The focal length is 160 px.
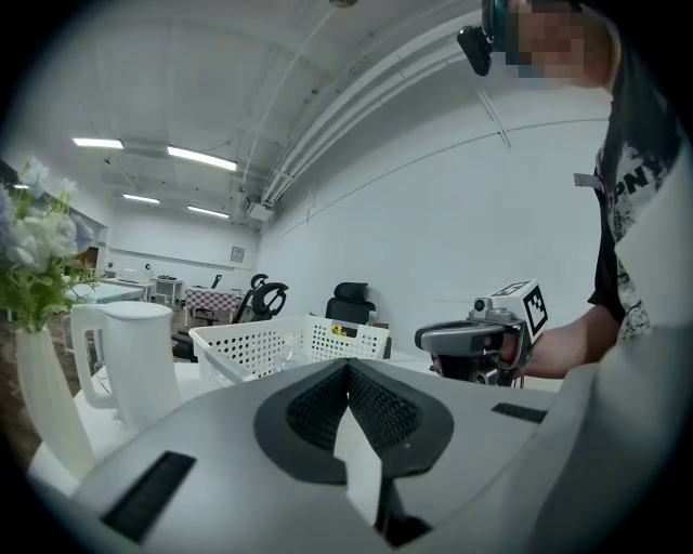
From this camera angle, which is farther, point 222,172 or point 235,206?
point 235,206

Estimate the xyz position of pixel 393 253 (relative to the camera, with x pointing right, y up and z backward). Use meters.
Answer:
(0.369, 0.195, -1.240)

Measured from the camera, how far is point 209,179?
3.11 metres

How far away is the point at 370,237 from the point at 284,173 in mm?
1902

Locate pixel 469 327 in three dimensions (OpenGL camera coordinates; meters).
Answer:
(0.154, -0.061, -0.173)

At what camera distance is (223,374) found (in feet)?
0.45

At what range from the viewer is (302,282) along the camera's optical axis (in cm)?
238.2

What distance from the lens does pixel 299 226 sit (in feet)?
9.05

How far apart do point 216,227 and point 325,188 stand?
4.85 m

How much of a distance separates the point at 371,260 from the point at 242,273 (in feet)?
18.59

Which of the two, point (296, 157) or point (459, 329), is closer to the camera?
point (459, 329)

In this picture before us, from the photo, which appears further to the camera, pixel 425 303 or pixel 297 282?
pixel 297 282

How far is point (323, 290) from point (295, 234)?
1.48 metres

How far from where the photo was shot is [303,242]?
2.52 m

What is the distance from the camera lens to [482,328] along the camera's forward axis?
158 mm

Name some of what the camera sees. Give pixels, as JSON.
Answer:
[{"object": "basket", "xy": [283, 344]}]

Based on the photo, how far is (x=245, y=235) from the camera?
5.34m

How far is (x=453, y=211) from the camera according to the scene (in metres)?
0.90
